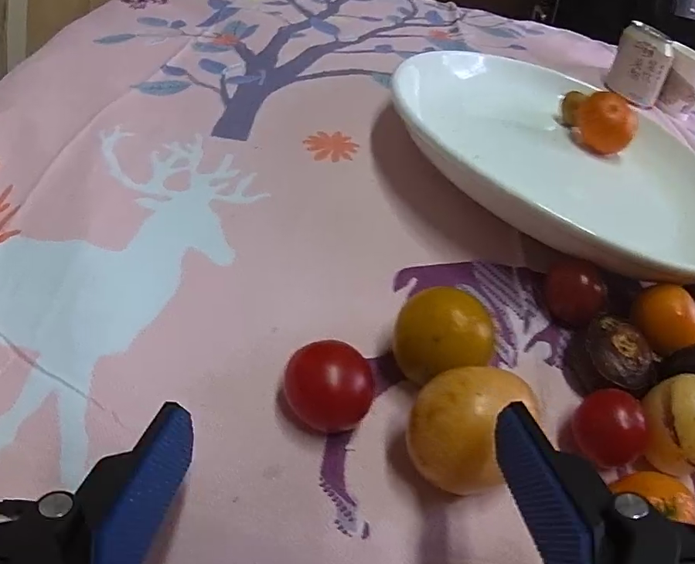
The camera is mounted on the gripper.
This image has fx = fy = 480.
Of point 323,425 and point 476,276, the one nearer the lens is point 323,425.
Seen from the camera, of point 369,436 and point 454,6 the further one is point 454,6.
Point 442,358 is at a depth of 15.4 centimetres.
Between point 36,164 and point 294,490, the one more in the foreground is point 294,490.
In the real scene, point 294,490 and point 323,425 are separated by 2.3 centimetres, point to point.
